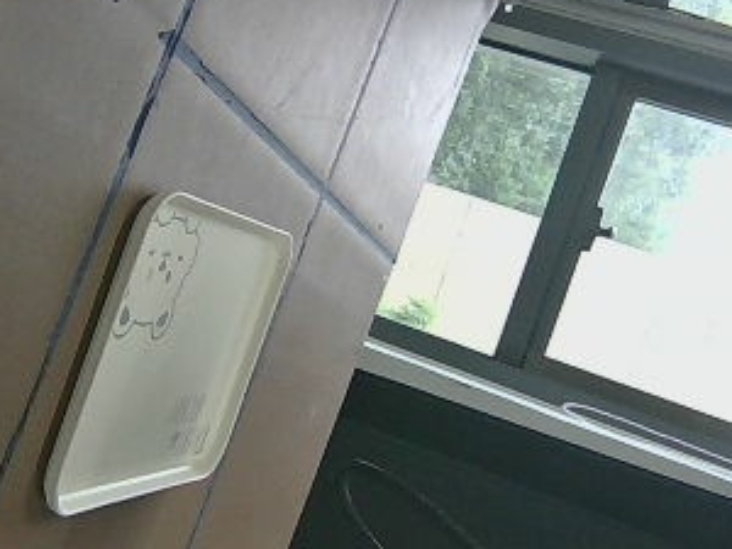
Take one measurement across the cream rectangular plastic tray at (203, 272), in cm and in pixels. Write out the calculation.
Real size ≈ 22.4 cm
Edges: (121, 499), (223, 208)
Size in pixels = sqrt((223 - 121)^2 + (499 - 208)^2) = 308 px
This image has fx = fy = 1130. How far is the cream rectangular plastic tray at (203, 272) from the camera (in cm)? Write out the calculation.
Depth = focal length * real size / size in pixels = 1130 * 22.4 / 308 = 82.2 cm
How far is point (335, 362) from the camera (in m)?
1.32
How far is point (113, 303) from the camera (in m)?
0.71
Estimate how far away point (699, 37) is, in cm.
139.7
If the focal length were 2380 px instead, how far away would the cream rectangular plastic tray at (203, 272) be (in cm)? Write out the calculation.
Depth = focal length * real size / size in pixels = 2380 * 22.4 / 308 = 173.1 cm
